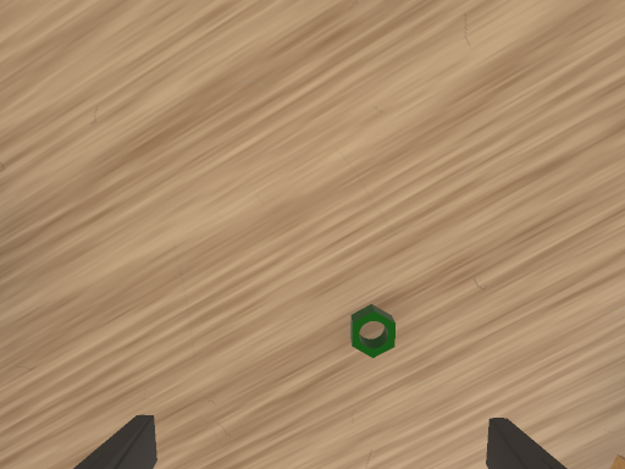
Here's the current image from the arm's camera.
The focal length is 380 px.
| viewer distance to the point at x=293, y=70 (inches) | 5.4 |
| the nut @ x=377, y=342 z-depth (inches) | 5.7 |
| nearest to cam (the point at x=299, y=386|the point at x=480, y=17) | point at x=480, y=17 |
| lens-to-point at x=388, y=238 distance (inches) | 5.7 |
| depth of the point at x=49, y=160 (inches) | 5.6 |
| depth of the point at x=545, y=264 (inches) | 5.7 |
